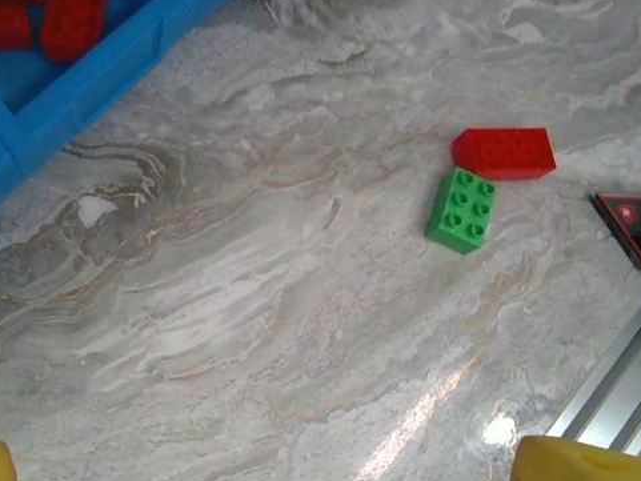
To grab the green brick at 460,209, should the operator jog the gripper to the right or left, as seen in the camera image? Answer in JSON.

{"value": "right"}

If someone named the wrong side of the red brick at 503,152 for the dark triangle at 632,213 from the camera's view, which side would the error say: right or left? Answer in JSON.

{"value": "left"}

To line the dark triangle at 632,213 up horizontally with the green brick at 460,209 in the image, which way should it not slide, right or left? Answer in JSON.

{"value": "right"}

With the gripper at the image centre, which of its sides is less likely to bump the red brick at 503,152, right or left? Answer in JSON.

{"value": "left"}

